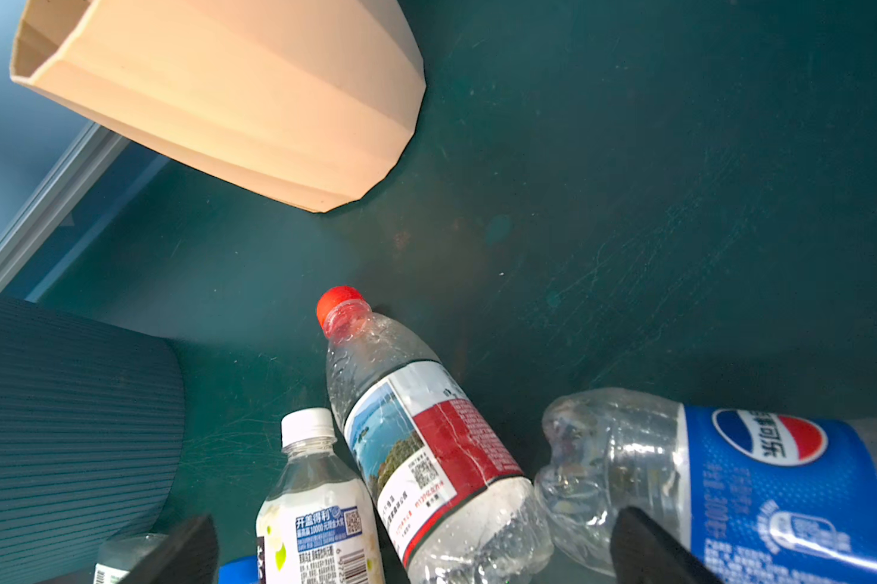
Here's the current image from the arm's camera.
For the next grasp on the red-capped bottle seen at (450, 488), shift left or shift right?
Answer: right
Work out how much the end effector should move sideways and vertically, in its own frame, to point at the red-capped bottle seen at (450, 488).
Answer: 0.8 inches right, then 1.5 inches down
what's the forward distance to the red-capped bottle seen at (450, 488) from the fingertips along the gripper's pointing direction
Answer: about 1.8 inches
